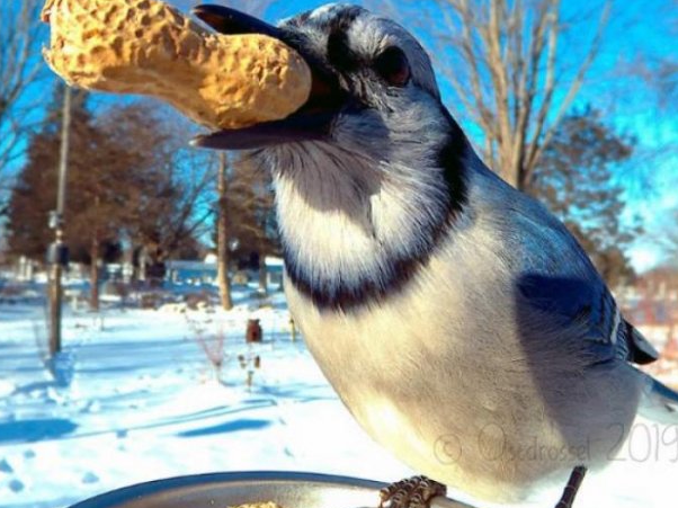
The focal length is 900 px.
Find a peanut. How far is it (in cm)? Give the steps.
Position in the image: (170, 58)
Opposite edges: (42, 17), (305, 98)
Size in the image = sqrt((305 - 42)**2 + (98 - 17)**2) = 275 px
Real size ~ 4.4 cm
Depth = focal length * real size / size in the image = 900 * 4.4 / 275 = 14.4 cm
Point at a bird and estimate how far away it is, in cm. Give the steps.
Position in the image: (440, 283)
Opposite edges: (229, 8), (576, 490)
Size in the image = sqrt((576 - 229)**2 + (490 - 8)**2) = 594 px
Real size ~ 12.5 cm
Depth = focal length * real size / size in the image = 900 * 12.5 / 594 = 18.9 cm
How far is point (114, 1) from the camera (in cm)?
14.1
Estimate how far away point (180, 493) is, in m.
0.204
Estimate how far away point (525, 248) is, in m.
0.197
